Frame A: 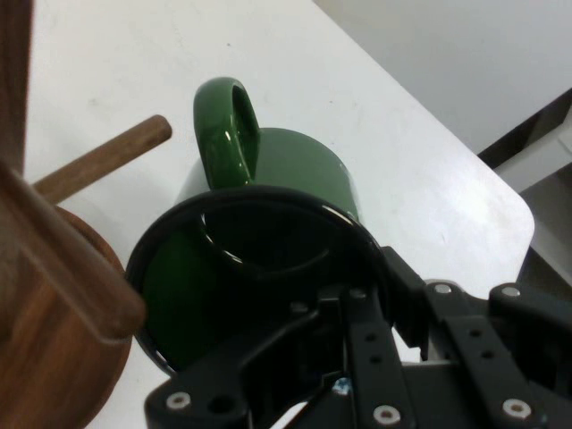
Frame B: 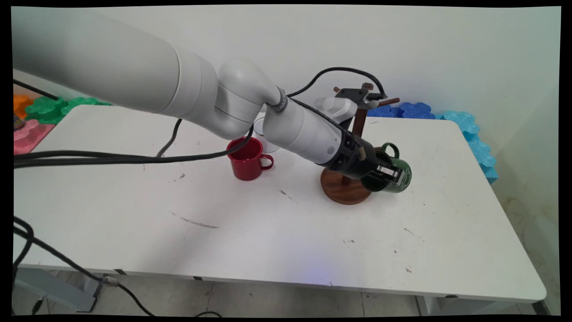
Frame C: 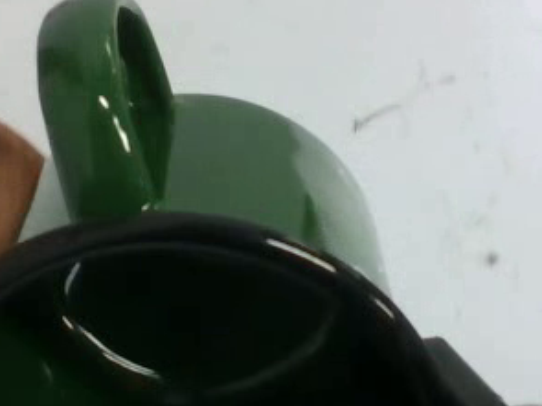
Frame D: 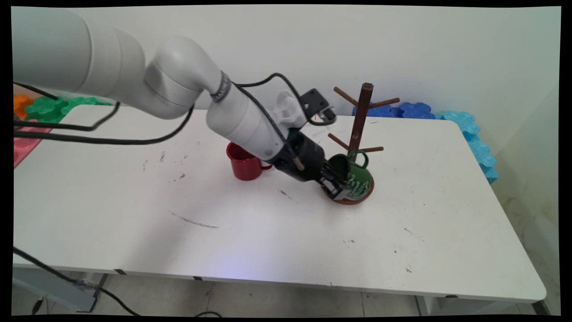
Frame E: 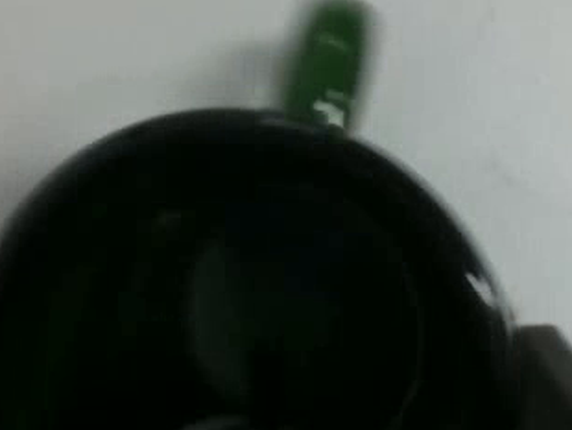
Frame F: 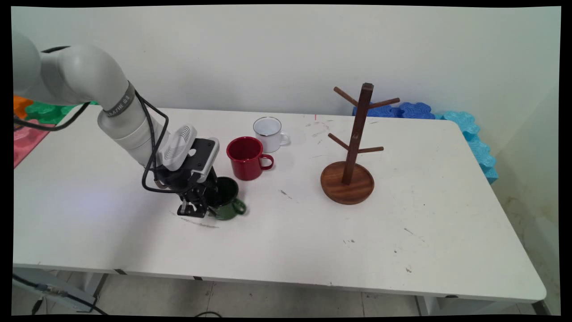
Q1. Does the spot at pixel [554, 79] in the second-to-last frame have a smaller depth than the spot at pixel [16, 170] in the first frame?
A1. nope

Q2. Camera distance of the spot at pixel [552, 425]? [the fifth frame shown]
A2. about 16.6 centimetres

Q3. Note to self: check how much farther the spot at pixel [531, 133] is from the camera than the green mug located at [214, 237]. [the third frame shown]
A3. about 29.5 centimetres

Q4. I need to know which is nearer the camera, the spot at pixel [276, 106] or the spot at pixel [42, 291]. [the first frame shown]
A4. the spot at pixel [42, 291]

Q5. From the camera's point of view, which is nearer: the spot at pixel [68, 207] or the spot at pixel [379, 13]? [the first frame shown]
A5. the spot at pixel [68, 207]

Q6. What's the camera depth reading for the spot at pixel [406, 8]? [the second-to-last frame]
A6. about 25.3 centimetres

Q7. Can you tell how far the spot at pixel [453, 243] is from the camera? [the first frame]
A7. about 49.3 centimetres

